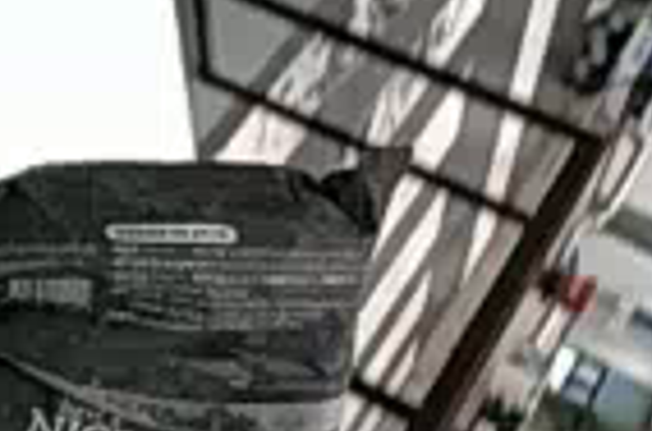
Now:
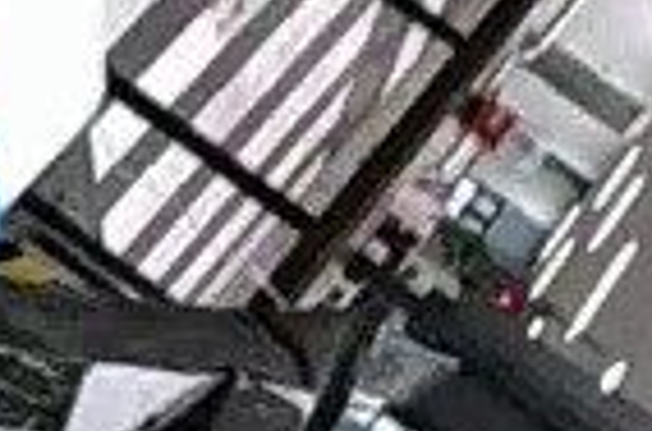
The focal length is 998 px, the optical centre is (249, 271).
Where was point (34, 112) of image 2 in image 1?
hidden
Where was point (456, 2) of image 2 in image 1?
[517, 183]
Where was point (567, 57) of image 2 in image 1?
[639, 214]
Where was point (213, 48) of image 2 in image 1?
hidden
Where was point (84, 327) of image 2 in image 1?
moved
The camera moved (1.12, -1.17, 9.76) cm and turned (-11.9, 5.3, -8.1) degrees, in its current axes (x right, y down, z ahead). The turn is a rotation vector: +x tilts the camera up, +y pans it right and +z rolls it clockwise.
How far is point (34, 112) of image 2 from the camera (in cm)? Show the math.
Match in image 1: hidden, so can't triangulate
Depth by eye: about 76.4 cm
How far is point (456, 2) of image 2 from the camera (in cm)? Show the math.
Match in image 1: (517, 183)
Lens distortion: small
With the camera's turn undone = (517, 183) rotated by (11.9, -5.3, 8.1) degrees = (453, 5)
Parallax in x = 453 - 456 = -3 px, too small to triangulate
Depth by eye: about 640.9 cm
